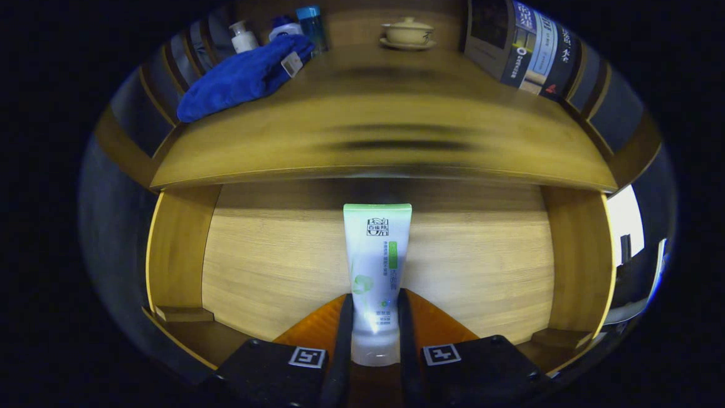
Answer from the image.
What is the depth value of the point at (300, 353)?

~5.8 cm

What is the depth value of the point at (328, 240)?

~22.8 cm

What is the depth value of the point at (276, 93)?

~19.5 cm

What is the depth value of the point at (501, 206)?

~22.7 cm

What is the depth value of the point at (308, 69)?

~22.2 cm

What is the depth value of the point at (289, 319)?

~18.9 cm

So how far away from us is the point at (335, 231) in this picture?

~23.2 cm

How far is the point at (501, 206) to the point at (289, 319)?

~30.9 cm

